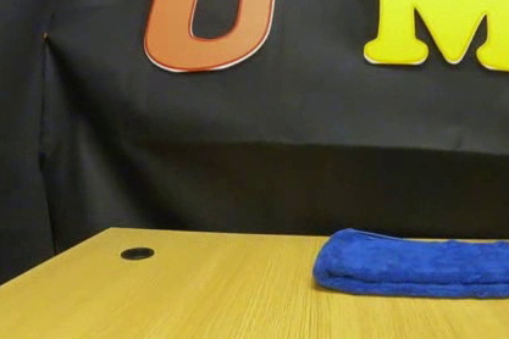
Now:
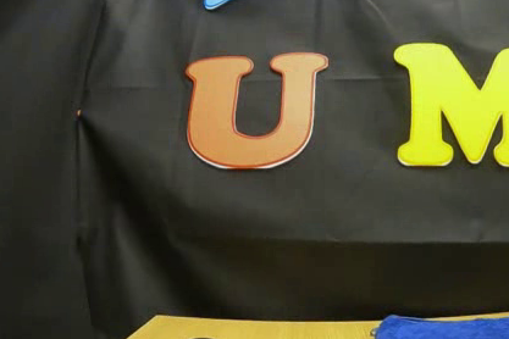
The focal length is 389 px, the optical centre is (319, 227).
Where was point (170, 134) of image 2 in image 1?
[128, 45]
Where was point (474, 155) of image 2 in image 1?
[453, 55]
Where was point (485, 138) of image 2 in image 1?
[466, 38]
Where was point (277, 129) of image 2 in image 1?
[234, 30]
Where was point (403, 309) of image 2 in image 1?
[366, 223]
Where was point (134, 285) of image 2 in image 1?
[95, 198]
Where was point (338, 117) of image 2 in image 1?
[301, 16]
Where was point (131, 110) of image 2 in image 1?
[95, 27]
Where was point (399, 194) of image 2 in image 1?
[367, 95]
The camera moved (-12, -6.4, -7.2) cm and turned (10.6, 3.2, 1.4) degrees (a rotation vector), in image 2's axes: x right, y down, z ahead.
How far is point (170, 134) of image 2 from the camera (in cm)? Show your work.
Match in image 1: (128, 45)
Lens distortion: too large to triangulate
Depth ≈ 77.4 cm
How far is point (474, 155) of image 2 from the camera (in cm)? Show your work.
Match in image 1: (453, 55)
Lens distortion: too large to triangulate
Depth ≈ 72.5 cm
